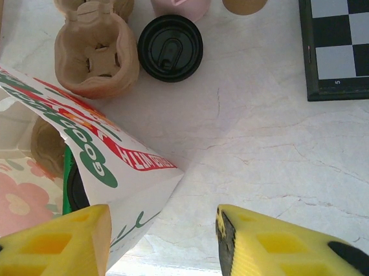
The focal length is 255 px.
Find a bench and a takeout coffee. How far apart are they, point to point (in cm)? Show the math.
Bench: pixel (265, 134), depth ≈ 34.6 cm
Takeout coffee: pixel (170, 48), depth ≈ 36.5 cm
Gap across the image ≈ 17.8 cm
Depth gap = 36.5 - 34.6 = 1.9 cm
Straight-line distance = sqrt(gap across the image^2 + depth gap^2) = sqrt(17.8^2 + 1.9^2) = 17.9 cm
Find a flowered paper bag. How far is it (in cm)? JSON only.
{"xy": [110, 159], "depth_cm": 14.5}
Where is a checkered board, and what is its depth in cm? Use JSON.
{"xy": [337, 30], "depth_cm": 30.9}
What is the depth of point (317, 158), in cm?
32.7
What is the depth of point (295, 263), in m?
0.06
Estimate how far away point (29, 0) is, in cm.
47.2
